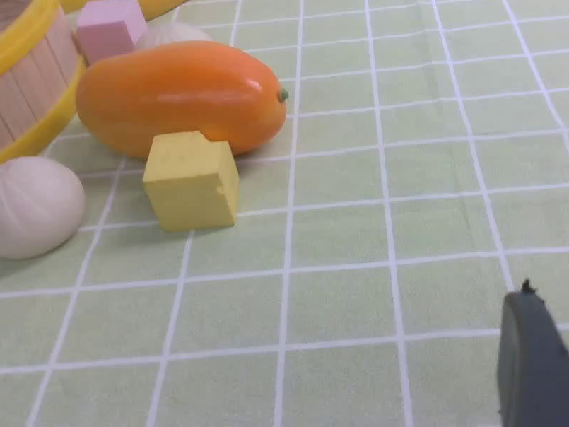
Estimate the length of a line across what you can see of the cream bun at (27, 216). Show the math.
Actual span ~ 4.8 cm
Edges: (24, 156), (29, 257)
Span in pixels = sqrt((29 - 24)**2 + (257 - 156)**2) = 101 px
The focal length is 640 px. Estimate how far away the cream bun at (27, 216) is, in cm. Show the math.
Distance = focal length * actual span / span in pixels = 640 * 4.8 / 101 = 30.4 cm
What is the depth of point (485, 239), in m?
0.286
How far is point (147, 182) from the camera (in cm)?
29.0
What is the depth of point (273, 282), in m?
0.281
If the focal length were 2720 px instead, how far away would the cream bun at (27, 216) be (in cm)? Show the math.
Distance = focal length * actual span / span in pixels = 2720 * 4.8 / 101 = 129.3 cm
